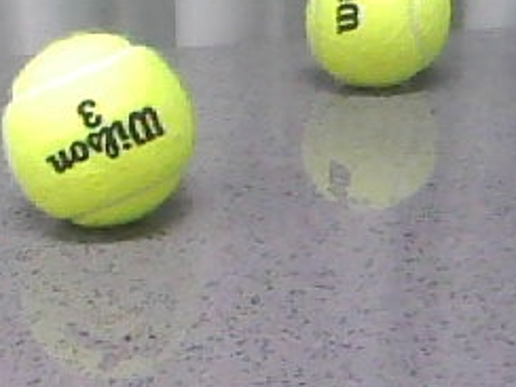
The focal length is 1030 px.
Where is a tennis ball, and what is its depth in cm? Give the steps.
Pixel: (100, 123)
Edges: (98, 34), (98, 225)
Size in pixels = 225 - 34 = 191 px
Physical size ≈ 6.6 cm
Distance from the camera = focal length · physical size / size in pixels = 1030 · 6.6 / 191 = 35.6 cm
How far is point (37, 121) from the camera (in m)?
0.35
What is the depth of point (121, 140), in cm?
34.8
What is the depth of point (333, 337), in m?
0.30
